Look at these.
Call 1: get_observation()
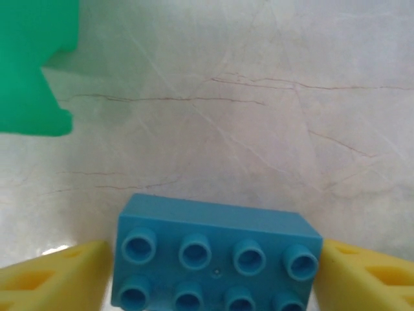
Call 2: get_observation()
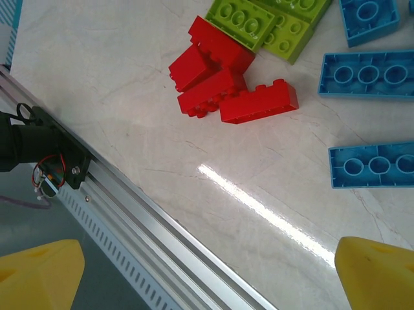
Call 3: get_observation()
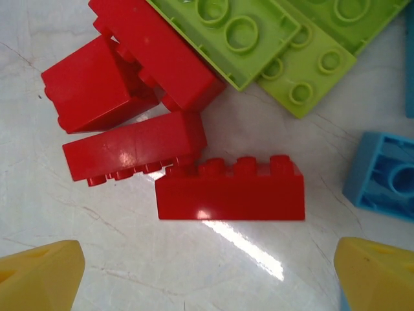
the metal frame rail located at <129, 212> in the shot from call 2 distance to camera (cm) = 35.4
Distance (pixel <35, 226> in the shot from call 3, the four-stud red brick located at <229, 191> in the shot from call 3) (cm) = 14.9
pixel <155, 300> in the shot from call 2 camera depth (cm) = 33.2
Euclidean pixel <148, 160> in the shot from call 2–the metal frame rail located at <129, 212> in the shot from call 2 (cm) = 8.4
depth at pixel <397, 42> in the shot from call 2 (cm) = 18.8
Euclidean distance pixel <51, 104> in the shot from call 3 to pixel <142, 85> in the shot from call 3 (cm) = 7.5
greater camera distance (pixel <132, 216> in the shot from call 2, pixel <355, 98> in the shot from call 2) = pixel <132, 216> in the shot from call 2
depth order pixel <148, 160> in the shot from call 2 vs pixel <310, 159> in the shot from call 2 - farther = pixel <148, 160> in the shot from call 2
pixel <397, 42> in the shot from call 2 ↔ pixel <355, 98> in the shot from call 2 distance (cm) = 4.7
